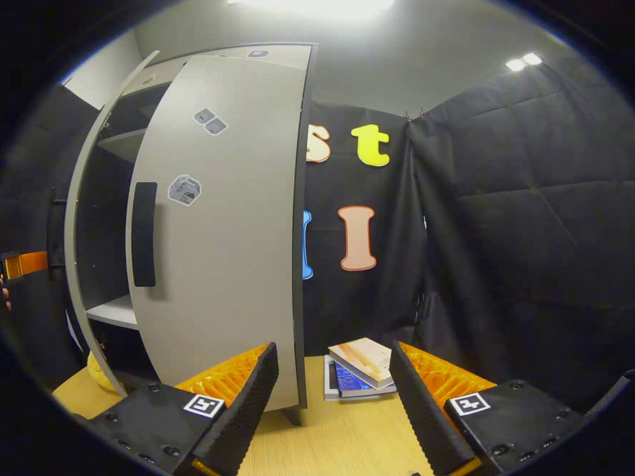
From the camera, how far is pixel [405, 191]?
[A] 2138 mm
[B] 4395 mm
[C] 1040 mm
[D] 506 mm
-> [C]
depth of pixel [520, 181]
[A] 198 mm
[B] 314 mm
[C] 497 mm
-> [C]
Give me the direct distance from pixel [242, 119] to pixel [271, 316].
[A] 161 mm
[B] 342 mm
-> [B]
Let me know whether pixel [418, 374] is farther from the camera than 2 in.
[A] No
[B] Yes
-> [B]
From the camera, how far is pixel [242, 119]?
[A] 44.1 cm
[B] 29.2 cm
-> [B]
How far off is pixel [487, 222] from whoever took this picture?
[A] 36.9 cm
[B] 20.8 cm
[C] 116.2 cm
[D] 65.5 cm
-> [D]
